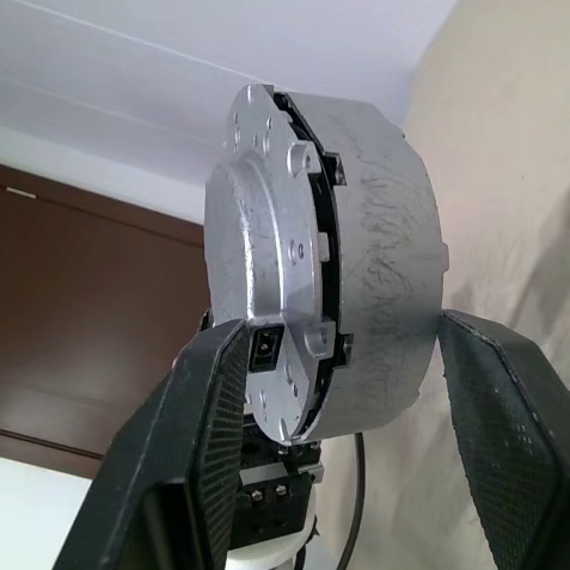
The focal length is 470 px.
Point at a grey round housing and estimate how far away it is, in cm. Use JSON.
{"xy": [326, 253], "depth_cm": 9.5}
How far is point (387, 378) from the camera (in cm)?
10.4
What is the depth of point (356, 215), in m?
0.096
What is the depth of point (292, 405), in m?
0.109
